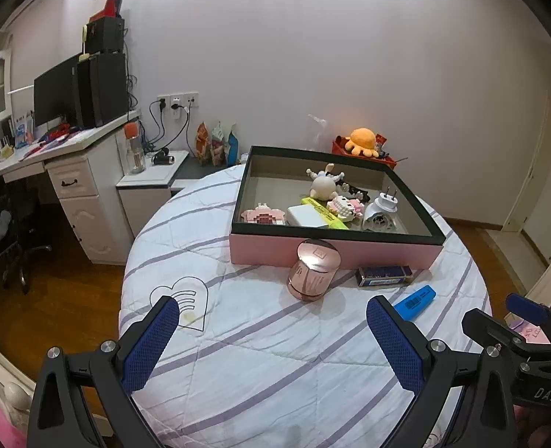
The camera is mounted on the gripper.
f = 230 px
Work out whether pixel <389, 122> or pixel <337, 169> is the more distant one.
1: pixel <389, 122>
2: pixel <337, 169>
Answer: 1: pixel <389, 122>
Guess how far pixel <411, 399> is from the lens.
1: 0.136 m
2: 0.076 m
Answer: 1: 0.136 m
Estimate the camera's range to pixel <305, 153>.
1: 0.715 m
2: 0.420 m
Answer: 2: 0.420 m
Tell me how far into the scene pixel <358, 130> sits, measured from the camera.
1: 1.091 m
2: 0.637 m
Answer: 1: 1.091 m
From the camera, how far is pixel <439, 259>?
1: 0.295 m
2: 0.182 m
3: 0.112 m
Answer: 1: 0.295 m
